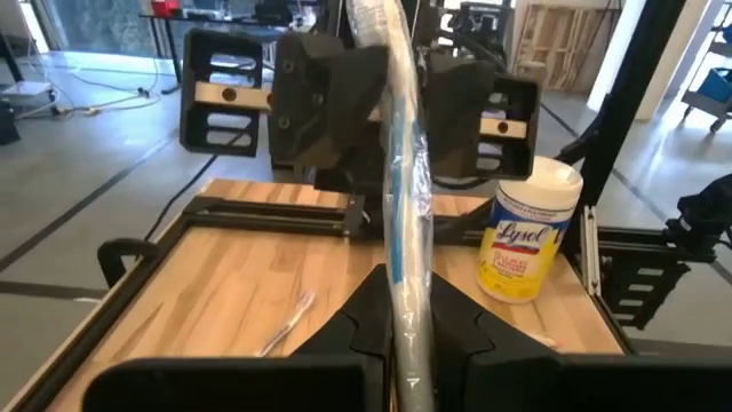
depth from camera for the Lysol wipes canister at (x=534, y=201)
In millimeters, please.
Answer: ~492 mm.
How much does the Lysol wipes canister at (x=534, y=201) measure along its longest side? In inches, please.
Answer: ~8.9 in.
